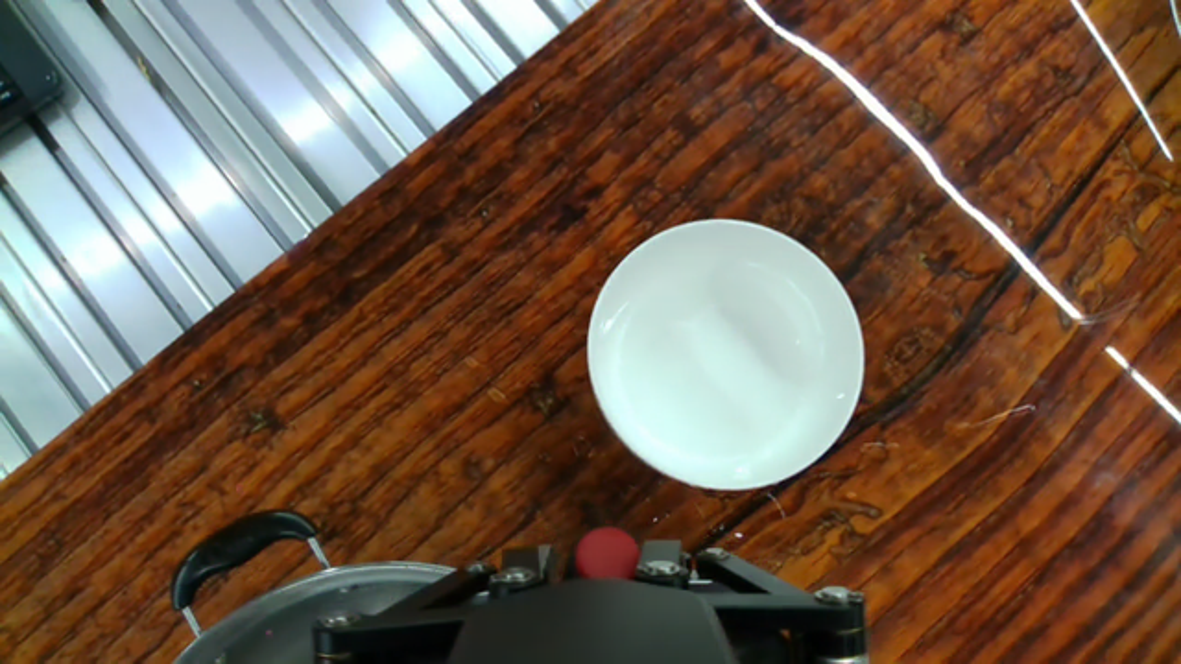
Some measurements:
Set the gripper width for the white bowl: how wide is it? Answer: About 0.155 m.
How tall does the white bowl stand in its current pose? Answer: About 0.064 m.
